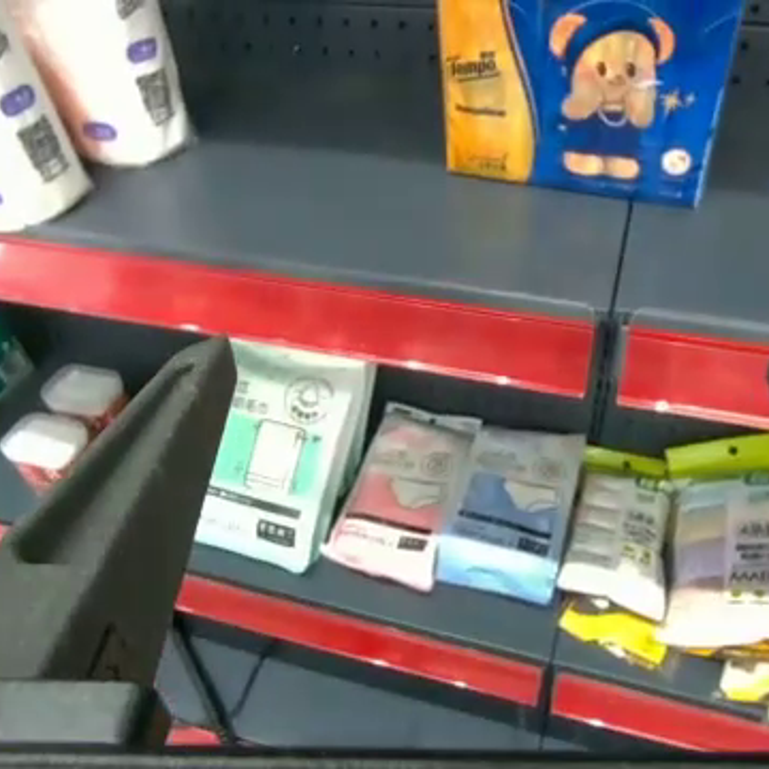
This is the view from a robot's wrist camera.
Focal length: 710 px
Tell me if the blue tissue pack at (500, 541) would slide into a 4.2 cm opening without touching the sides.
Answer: No.
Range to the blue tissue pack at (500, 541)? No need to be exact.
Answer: 68 cm.
